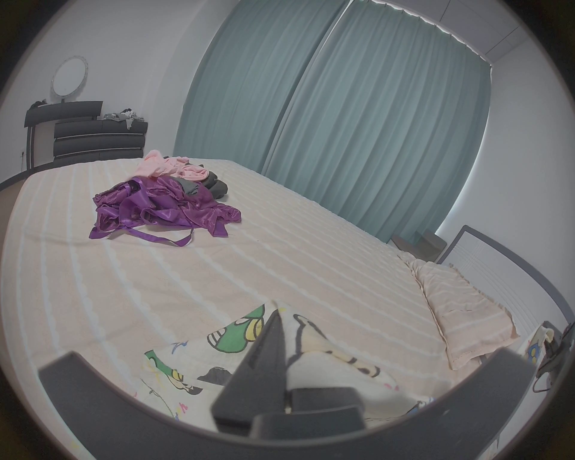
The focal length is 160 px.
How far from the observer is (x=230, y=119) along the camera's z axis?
1.44 meters

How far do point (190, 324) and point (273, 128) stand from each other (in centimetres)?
158.8

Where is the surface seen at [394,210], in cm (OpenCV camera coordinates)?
(97.4, -17.4, 121.6)

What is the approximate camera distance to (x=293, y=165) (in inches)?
54.31

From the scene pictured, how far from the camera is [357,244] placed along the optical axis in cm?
73.6

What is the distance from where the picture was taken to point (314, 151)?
127.7 centimetres

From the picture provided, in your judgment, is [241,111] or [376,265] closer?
[376,265]

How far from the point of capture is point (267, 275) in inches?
13.02

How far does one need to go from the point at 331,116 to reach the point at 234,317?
1508mm

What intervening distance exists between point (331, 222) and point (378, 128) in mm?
962

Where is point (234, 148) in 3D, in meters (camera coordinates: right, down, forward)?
(-0.575, -0.900, 1.540)

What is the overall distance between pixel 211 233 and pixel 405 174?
1.47 meters

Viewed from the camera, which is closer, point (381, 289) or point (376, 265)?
point (381, 289)

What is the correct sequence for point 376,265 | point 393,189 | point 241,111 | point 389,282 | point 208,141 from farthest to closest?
point 208,141, point 241,111, point 393,189, point 376,265, point 389,282

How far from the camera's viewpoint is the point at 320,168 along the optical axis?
4.290 ft

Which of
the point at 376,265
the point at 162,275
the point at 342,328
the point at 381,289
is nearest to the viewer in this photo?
the point at 162,275

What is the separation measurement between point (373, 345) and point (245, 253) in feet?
1.17

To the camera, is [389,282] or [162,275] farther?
[389,282]

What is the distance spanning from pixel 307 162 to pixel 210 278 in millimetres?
1318

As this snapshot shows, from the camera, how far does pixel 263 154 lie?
4.723 ft

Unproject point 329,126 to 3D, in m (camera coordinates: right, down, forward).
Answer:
(0.370, -0.890, 1.157)

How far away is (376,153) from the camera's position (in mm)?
1105

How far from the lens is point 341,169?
1248mm
